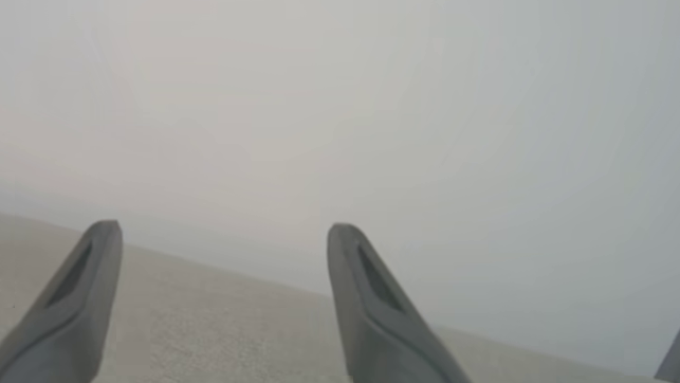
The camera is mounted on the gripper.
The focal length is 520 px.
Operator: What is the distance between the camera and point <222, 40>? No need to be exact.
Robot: 19 in
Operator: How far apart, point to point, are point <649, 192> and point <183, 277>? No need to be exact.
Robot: 16 in
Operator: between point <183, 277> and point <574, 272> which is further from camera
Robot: Point <574, 272>
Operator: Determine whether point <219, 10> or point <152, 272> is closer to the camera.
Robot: Point <152, 272>
